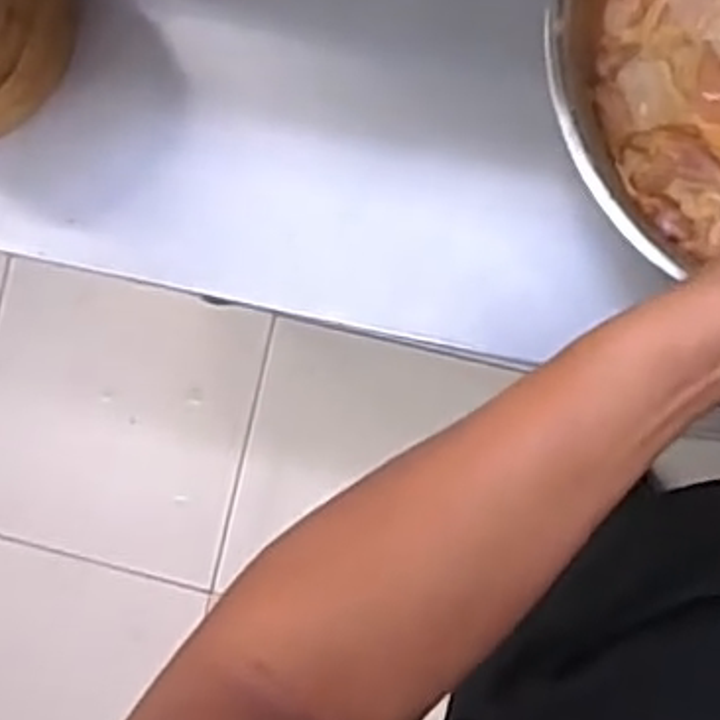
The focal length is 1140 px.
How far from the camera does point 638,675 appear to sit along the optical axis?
0.469 metres

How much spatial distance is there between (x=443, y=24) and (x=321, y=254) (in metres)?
0.174

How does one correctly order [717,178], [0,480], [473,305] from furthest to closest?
[0,480] → [473,305] → [717,178]

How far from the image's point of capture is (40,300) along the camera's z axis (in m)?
1.752

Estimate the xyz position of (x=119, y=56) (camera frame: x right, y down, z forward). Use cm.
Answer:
(-16.1, -20.6, 78.1)

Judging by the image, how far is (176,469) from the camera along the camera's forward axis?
173.5cm

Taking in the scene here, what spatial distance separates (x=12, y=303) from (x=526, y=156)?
1.202 m

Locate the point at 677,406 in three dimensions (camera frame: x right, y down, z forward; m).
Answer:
(0.139, 0.020, 0.488)

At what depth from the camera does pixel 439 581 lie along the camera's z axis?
471 mm

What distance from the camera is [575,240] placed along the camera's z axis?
72.1cm

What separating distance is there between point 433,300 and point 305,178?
11.8cm

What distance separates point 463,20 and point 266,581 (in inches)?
17.03

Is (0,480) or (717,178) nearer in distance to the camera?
(717,178)

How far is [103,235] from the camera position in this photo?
77.2 centimetres

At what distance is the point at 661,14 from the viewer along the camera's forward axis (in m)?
0.631

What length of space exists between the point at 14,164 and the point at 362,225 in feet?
0.789

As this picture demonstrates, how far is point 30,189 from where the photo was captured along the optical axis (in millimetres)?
790

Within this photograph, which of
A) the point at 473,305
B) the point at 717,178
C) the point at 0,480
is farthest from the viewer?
the point at 0,480

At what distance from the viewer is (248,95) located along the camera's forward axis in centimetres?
76.6

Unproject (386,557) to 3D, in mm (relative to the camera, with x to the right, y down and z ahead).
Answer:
(12, 80, 471)

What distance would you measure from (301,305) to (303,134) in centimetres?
11.5
